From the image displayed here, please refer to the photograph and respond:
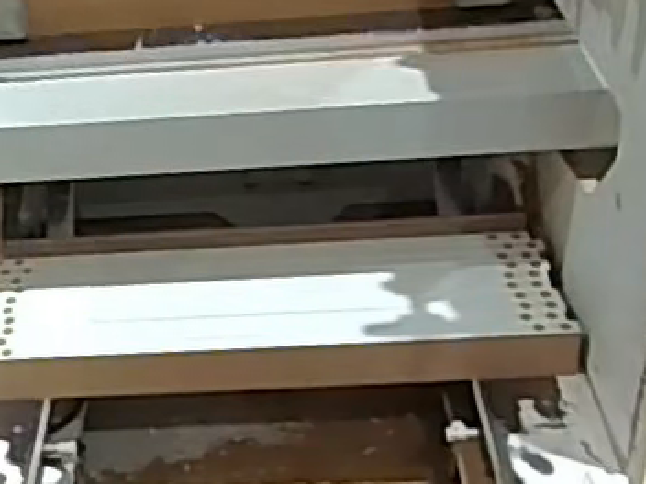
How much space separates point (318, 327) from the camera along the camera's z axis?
783 mm

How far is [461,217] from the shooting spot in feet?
2.99

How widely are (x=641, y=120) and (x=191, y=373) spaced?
0.34 m

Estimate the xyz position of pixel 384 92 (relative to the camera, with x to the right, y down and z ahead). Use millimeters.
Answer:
(41, -102, 760)

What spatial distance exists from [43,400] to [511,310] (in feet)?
1.11

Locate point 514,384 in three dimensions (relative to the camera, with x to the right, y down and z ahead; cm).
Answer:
(12.9, 9.7, 77.9)

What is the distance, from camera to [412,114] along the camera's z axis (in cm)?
78.5

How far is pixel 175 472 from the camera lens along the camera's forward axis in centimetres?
86.4

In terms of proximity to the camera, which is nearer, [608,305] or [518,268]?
[608,305]

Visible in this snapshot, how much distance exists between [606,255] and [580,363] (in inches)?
3.74

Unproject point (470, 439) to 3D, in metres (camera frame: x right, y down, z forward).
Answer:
(0.101, 0.137, 0.790)

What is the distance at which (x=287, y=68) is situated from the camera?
0.79 m

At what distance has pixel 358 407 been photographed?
925mm

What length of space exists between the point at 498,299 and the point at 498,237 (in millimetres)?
81

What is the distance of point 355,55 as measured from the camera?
80.2 centimetres

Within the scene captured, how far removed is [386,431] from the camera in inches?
35.76

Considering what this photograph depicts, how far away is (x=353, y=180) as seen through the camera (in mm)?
1076

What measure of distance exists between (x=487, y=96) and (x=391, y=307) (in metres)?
0.16

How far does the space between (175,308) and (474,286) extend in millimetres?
218
